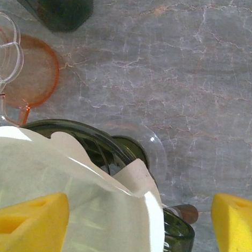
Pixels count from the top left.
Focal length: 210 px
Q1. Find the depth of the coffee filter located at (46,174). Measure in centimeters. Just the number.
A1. 11.1

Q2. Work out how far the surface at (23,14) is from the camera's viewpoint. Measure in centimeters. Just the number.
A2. 32.7

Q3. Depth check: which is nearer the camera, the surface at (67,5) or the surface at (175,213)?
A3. surface at (175,213)

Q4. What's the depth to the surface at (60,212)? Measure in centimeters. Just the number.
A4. 8.7

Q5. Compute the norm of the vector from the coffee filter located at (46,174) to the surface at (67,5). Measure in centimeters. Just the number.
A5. 23.6

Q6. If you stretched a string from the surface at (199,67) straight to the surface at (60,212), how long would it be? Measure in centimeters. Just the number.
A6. 25.3

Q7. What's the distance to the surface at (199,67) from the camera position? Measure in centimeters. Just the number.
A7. 27.5

